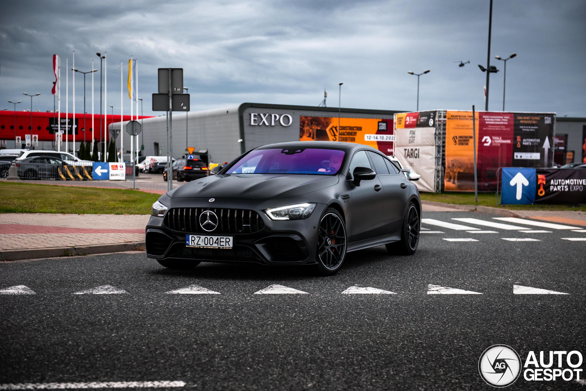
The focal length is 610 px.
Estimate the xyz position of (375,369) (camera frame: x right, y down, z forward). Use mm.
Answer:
(483, 1023, 3604)

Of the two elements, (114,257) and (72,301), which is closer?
(72,301)

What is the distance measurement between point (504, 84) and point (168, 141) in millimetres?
55922

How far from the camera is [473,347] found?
412 centimetres

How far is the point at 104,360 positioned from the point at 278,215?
2832 millimetres

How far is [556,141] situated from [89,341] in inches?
2507

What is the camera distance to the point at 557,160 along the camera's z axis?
57.7 meters

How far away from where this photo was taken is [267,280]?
648 centimetres

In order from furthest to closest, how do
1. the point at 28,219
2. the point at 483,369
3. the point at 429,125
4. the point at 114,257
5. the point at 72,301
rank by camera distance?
the point at 429,125 → the point at 28,219 → the point at 114,257 → the point at 72,301 → the point at 483,369

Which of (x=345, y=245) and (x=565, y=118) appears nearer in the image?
(x=345, y=245)

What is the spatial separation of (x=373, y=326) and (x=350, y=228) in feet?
8.63

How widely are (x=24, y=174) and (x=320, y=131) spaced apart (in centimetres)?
3214

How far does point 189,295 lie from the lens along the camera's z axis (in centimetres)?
567

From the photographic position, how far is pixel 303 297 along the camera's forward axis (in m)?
5.64

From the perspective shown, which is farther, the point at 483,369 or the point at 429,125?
the point at 429,125

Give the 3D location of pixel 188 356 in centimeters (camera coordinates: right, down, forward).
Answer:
(-65, 99, 378)

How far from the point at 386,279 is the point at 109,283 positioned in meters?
2.97

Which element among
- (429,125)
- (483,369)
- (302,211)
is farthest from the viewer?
(429,125)

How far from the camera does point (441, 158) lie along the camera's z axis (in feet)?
85.0

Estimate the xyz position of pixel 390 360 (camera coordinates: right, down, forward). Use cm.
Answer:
(60, 102, 379)

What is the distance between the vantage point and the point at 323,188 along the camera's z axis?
674 centimetres

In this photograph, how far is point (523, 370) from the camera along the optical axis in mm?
3707

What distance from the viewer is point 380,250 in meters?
9.55
